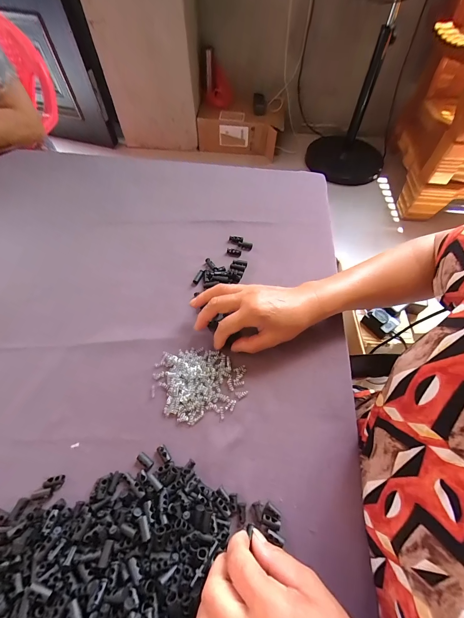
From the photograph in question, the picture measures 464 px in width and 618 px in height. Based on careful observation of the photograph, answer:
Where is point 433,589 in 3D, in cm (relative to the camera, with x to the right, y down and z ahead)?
(13.4, 18.7, 17.2)

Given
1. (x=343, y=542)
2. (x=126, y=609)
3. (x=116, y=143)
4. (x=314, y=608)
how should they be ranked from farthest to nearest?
(x=116, y=143)
(x=343, y=542)
(x=126, y=609)
(x=314, y=608)

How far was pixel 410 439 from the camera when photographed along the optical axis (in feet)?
0.714

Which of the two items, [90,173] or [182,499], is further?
[90,173]

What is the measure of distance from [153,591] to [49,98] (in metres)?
1.076

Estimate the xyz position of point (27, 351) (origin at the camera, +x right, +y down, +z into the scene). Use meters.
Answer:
(-0.273, 0.057, 0.359)

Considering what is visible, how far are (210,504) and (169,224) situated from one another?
43.6cm

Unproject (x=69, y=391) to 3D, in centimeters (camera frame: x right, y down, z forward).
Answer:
(-20.4, 10.4, 33.5)

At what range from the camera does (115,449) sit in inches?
11.71

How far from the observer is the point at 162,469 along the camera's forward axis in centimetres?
27.7

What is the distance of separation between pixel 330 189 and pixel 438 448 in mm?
1480

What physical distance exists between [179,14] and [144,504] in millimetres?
1827

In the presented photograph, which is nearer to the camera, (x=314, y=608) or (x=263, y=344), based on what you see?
(x=314, y=608)

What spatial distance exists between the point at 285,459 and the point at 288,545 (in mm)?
72

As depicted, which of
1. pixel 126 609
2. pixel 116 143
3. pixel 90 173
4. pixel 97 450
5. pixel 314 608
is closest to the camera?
pixel 314 608

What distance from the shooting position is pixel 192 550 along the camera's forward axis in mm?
234

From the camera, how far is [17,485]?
0.280 metres

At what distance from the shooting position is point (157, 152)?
1.762 metres

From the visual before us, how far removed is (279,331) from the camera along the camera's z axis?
318 millimetres

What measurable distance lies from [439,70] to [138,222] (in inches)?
70.07

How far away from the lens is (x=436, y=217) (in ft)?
4.417

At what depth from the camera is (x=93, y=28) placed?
4.290 feet

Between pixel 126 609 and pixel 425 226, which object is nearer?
pixel 126 609
